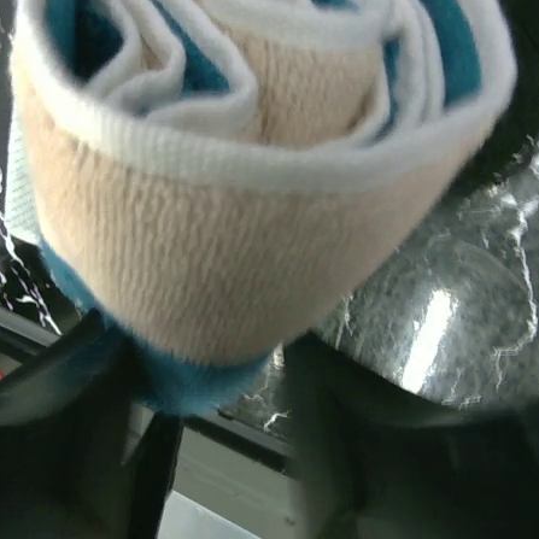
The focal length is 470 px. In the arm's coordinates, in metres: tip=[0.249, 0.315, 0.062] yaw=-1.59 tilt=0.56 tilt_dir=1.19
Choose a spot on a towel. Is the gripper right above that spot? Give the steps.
Towel: at (238, 129)
Spot straight below the gripper: (277, 230)
Offset right in the image ≈ 0.019 m (as if seen from straight overhead; perspective puts the point's pixel left of the landing spot)
Offset up in the image ≈ 0.074 m
Image right, in the arm's axes = (cos(yaw), sin(yaw)) = (cos(-1.59), sin(-1.59)) = (-0.019, -1.000)
Image up, in the arm's axes = (-sin(yaw), cos(yaw)) = (1.000, -0.019)
Move = offset right · image right + offset up · image up = 0.019 · (-0.019, -1.000) + 0.074 · (1.000, -0.019) = (0.074, -0.020) m
New position = tip + move = (0.249, 0.315) + (0.074, -0.020) = (0.323, 0.295) m
Length of the move = √(0.074² + (-0.020)²) = 0.077 m
Lined up (within 0.02 m)? 0.077 ≥ 0.02, so no
